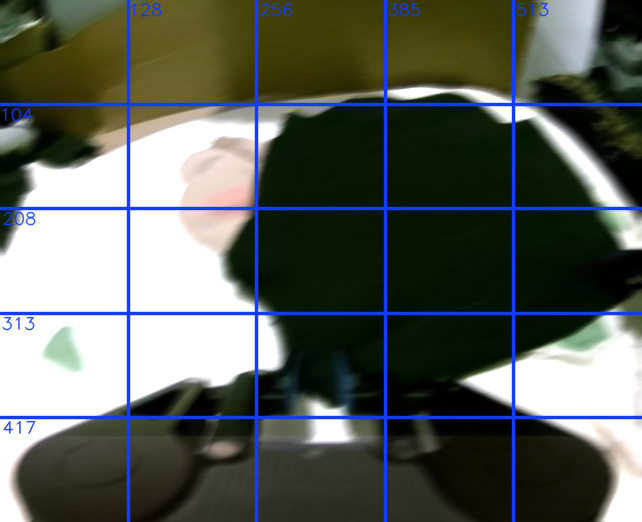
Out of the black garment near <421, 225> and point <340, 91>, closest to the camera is the black garment near <421, 225>.
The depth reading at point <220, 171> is two hundred sixty-one millimetres.
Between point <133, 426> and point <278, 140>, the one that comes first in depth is point <133, 426>.
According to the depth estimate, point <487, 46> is three hundred eighteen millimetres from the camera.
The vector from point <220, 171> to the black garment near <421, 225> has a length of one hundred seventy-eight millimetres.
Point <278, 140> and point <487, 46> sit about three hundred fifty millimetres from each other.
